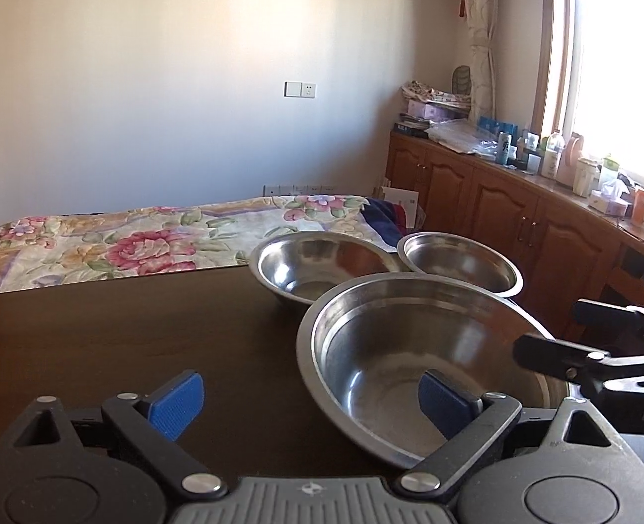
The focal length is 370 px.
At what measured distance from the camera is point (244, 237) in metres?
1.063

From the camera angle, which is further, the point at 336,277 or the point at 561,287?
the point at 561,287

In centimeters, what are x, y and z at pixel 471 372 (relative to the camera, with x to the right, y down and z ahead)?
(10.7, 7.7, 24.0)

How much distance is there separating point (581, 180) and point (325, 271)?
1.298 metres

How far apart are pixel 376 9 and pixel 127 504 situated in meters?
2.252

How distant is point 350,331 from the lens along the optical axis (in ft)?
0.760

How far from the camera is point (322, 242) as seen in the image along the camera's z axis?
34.7 cm

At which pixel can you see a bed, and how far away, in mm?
(136, 248), 935 mm

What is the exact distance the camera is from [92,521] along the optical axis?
4.1 centimetres

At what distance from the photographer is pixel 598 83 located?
121.7cm

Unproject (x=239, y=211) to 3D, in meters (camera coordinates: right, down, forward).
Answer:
(-0.274, -0.172, 1.213)

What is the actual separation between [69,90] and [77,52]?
0.665ft

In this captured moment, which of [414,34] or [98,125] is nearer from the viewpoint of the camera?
[98,125]

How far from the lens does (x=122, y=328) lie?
261 mm

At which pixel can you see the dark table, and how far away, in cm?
(87, 342), 24.0 cm

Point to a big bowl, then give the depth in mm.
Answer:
(409, 342), 253 mm

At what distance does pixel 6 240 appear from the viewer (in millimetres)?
839

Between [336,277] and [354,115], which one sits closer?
[336,277]

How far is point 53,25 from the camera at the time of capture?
3.924 ft

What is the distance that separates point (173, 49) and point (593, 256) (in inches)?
77.96
